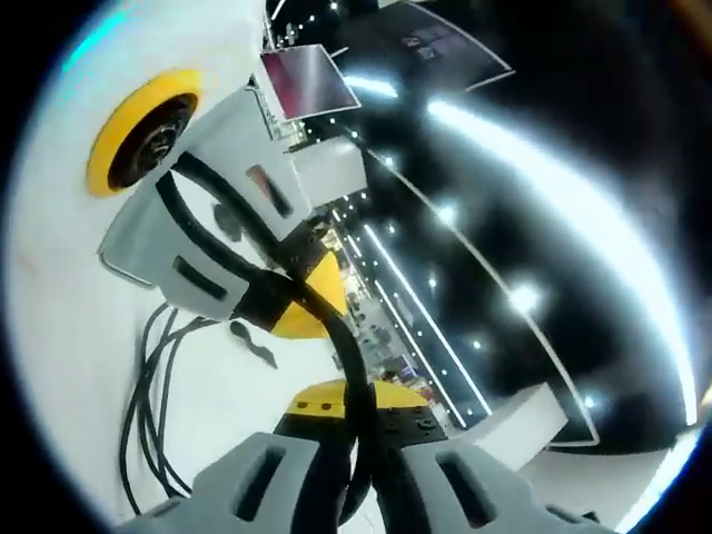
the point at column 500, row 277 or the point at column 300, row 425 farther away: the point at column 500, row 277
lens-to-point at column 448, row 158 distance: 2.8 m
far object the point at column 316, row 189 vs the point at column 507, row 277: the point at column 316, row 189
additional distance the point at column 516, row 282 beyond the point at column 227, row 413: 2.4 m
